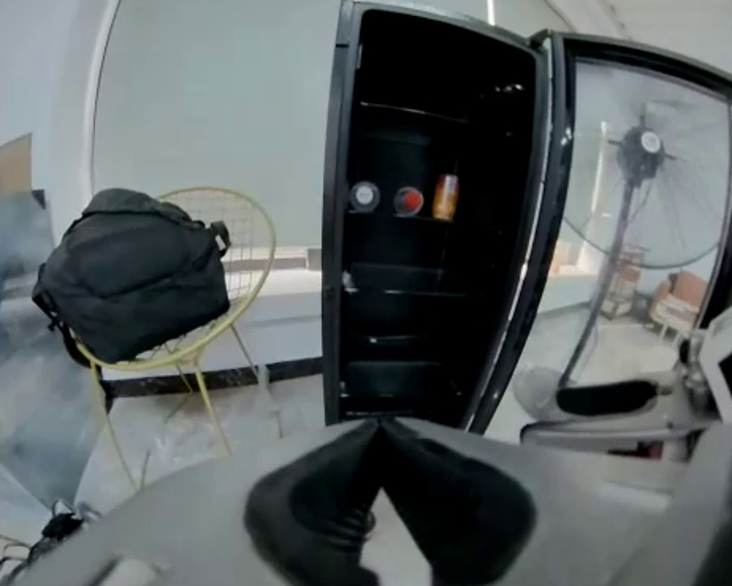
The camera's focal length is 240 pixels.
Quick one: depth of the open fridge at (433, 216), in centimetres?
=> It's roughly 64.2 centimetres from the lens.
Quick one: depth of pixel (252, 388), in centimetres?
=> It's roughly 91.4 centimetres from the lens.
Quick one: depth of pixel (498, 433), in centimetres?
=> It's roughly 79.1 centimetres from the lens.
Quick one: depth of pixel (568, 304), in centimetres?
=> It's roughly 187.2 centimetres from the lens.
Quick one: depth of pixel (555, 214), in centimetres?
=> It's roughly 33.4 centimetres from the lens.
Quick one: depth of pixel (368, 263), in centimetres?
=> It's roughly 70.5 centimetres from the lens.
